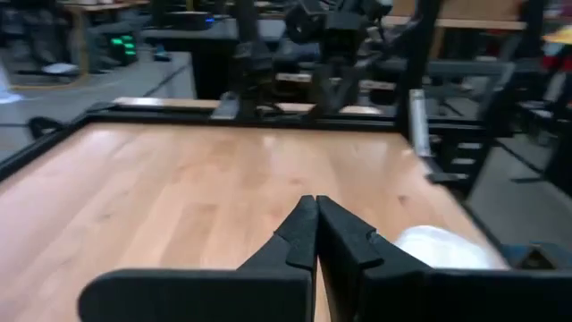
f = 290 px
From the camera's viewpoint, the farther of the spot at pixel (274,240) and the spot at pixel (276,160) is the spot at pixel (276,160).
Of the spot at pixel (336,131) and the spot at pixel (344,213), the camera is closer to the spot at pixel (344,213).
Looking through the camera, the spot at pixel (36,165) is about 20.2 in away.
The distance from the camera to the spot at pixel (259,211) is 17.2 in.
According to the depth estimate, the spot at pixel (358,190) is 19.7 in from the camera.
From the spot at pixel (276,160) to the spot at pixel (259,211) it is 6.4 in.
